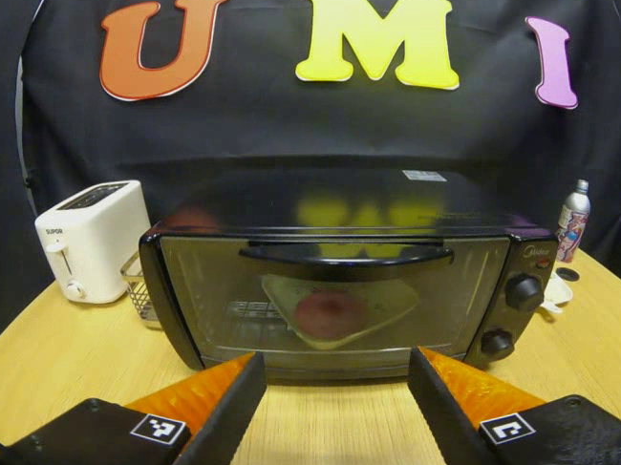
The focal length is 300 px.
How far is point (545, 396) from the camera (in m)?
0.228
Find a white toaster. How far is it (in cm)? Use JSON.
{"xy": [96, 223], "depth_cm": 30.5}
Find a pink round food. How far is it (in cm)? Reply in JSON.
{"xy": [329, 314], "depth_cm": 22.5}
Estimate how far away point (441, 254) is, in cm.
19.1
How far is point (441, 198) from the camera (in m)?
0.273
